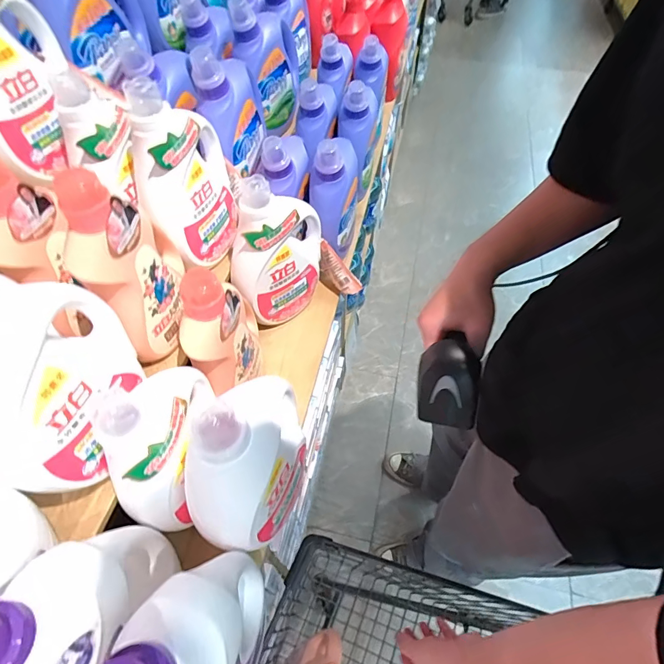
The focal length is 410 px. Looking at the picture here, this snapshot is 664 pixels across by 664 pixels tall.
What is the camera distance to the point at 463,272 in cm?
48.7

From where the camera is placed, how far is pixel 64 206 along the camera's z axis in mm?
475

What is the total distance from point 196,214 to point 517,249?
51.7cm

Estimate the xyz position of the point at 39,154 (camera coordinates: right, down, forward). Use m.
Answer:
(-0.476, -0.289, 0.661)

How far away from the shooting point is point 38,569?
0.405 m

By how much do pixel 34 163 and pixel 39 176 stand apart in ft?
0.071

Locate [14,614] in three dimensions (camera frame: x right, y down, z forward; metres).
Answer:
(-0.266, 0.238, 0.341)

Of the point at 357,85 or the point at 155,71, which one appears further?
the point at 357,85

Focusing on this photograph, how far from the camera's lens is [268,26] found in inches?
38.01

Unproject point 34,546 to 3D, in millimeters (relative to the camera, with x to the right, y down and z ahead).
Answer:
(-352, 254, 481)

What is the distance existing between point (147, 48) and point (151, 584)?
0.994m

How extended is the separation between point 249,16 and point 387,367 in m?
1.320

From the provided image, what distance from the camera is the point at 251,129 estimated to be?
0.839 meters

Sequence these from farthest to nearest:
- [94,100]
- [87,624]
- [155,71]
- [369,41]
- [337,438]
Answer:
[337,438], [369,41], [155,71], [94,100], [87,624]

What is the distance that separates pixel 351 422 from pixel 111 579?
4.018 feet

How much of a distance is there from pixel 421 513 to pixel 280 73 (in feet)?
4.631

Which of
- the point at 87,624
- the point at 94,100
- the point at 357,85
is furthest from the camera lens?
the point at 357,85

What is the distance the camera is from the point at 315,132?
3.276ft

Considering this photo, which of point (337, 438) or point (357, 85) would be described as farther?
point (337, 438)

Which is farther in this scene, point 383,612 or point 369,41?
point 369,41

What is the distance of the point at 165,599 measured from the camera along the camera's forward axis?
14.67 inches

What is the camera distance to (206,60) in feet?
2.285

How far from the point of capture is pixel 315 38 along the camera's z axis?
128.7cm
